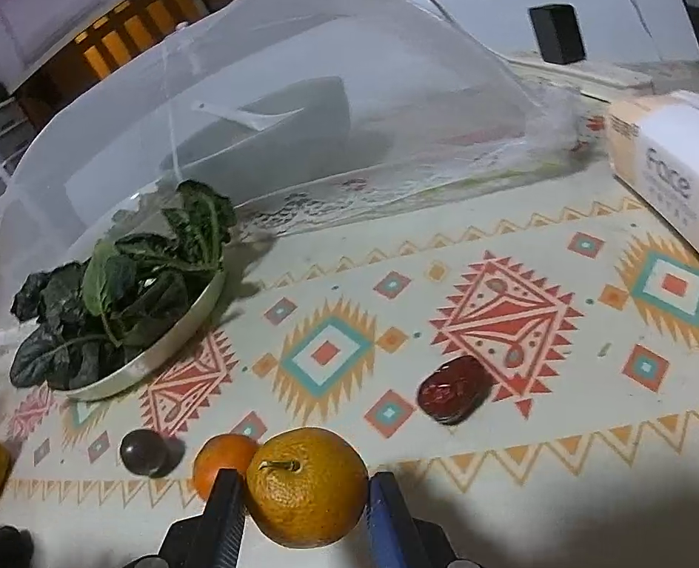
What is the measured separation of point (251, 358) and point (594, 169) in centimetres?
26.3

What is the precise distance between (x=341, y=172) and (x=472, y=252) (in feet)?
0.417

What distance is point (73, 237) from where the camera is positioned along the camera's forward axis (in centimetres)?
48.9

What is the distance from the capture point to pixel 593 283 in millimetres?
201

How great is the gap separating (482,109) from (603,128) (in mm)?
131

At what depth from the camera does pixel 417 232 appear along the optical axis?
0.947ft

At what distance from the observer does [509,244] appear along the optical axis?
0.247m

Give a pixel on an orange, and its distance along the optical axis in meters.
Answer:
[309, 486], 0.100 meters

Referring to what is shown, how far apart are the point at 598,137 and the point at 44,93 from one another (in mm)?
1775

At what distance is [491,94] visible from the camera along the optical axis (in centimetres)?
27.9

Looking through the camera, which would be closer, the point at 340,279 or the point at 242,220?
the point at 340,279

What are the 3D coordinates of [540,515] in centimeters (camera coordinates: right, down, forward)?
(6.6, 7.3, 12.8)

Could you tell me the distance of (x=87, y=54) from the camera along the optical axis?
129.0cm

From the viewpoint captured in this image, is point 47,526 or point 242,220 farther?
point 242,220

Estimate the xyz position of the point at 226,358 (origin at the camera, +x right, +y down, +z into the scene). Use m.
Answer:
(-0.072, 0.043, 0.257)

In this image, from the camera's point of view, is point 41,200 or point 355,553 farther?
point 41,200

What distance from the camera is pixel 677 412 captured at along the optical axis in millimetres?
134

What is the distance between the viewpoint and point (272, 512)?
0.098m
